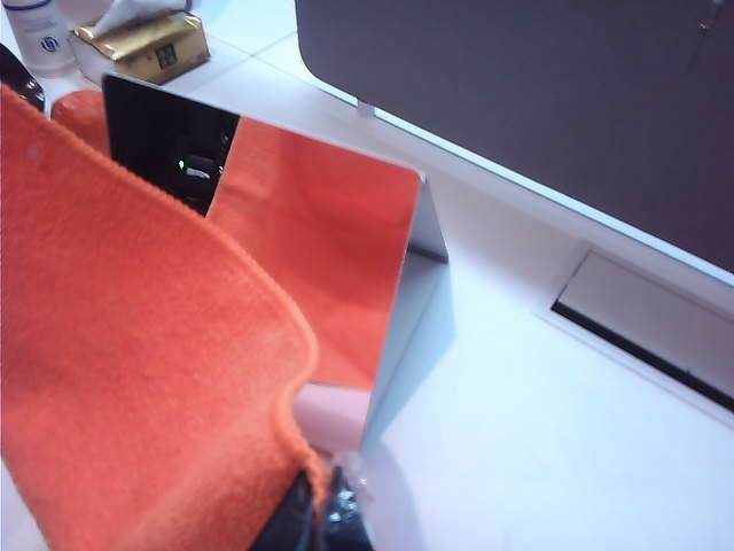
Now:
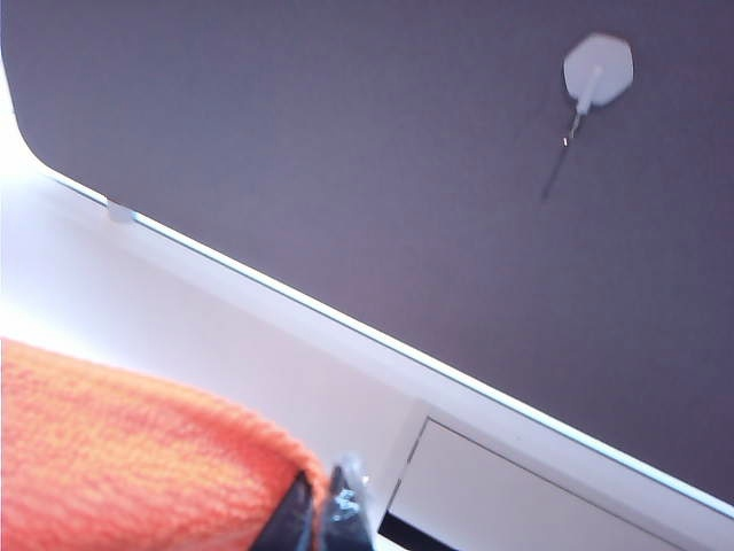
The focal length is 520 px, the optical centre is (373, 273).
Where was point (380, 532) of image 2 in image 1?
[553, 309]
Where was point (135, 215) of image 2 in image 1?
[376, 111]
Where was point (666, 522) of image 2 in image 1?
out of view
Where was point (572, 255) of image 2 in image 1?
[712, 116]
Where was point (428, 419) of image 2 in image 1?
[589, 251]
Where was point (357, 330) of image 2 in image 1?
[536, 191]
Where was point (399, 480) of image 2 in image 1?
[566, 285]
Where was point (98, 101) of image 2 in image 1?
[361, 27]
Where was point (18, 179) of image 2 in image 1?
[297, 90]
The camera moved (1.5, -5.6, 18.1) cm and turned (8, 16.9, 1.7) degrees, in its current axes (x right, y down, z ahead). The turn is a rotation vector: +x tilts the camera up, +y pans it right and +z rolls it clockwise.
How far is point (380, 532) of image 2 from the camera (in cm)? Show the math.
In image 1: (553, 309)
Lens distortion: small
Corrected for the turn = (553, 309) rotated by (-8, -16.9, -1.7) degrees = (396, 377)
Shift in y = 377 - 532 = -155 px
Pixels from centre = 377 - 273 = 104 px
Depth = (focal length * move down - pixels from centre * move ahead) / shift = (520 * (-5.6) - 104 * 18.1) / (-155) = (-2912 - 1882.4) / (-155) = -4794.4 / (-155) = 30.9 cm
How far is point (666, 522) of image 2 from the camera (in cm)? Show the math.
In image 1: out of view, so can't triangulate
Estimated depth ≈ 35.8 cm
